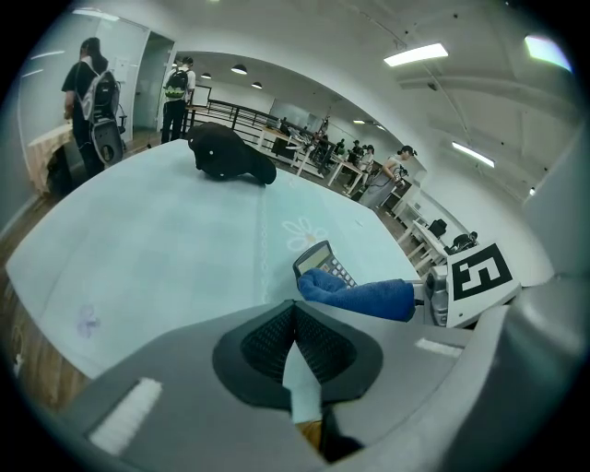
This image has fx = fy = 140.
What is the range offset of the black cap at x=230, y=156 behind the cloth at x=362, y=297 in centimeters? A rough figure will do. Just the number.
Answer: 16
Where along the depth axis is the calculator at x=320, y=262, counting from the camera in centimeters? A rough figure will do. Just the number.
Answer: 24
Can you tell how far the surface at x=415, y=169 is from the camera in centimeters? A rough figure will do. Just the number.
Answer: 383
Depth ordering question: the surface at x=397, y=207 in front of the surface at x=212, y=151 relative to the camera? Write 1 for yes and 0 for no.
Answer: 0
From this vantage point, how far off is the surface at x=187, y=302 in centimeters? A rough figure will do. Just the number.
Answer: 14
How far back from the lens is the surface at x=369, y=142 in centimeters? A rough figure will do. Just the number.
Answer: 454
